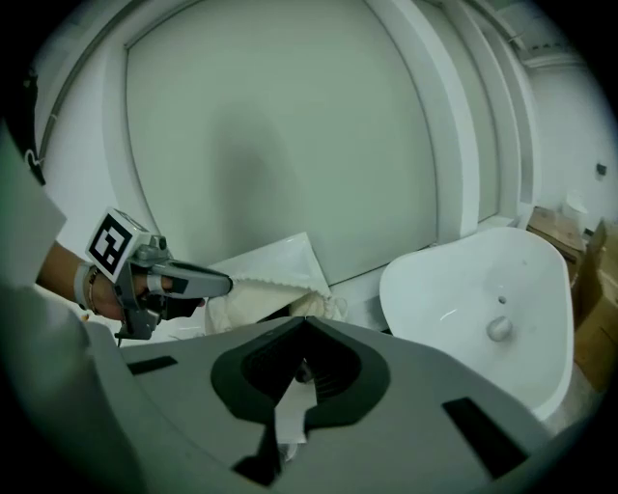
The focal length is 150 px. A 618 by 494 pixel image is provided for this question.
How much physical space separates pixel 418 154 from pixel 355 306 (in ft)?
2.788

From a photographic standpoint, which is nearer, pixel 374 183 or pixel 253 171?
pixel 253 171

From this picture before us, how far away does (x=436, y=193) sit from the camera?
2.201 ft

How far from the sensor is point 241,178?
0.558 metres

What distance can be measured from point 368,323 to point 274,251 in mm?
496

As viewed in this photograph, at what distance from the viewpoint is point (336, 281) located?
786 millimetres

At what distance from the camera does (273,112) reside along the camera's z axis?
0.475 m

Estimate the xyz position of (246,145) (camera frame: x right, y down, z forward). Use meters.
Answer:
(-0.260, -0.421, 0.512)

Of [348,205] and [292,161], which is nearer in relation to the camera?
[292,161]

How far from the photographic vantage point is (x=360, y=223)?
69.0 cm

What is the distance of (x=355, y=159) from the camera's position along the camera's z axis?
583 millimetres

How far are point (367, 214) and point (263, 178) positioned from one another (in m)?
0.510

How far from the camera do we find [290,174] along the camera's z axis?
57.8 centimetres

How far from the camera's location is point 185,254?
639mm

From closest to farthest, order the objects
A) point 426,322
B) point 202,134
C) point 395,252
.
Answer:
point 202,134, point 426,322, point 395,252

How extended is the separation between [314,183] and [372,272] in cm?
56.4

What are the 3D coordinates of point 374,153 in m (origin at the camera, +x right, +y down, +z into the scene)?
(0.301, -0.427, 0.579)
